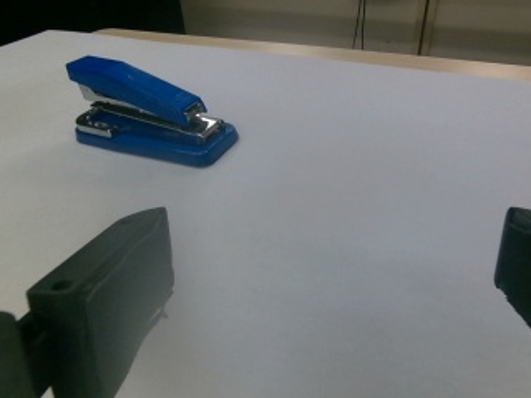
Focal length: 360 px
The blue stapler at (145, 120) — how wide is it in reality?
Around 5.7cm.
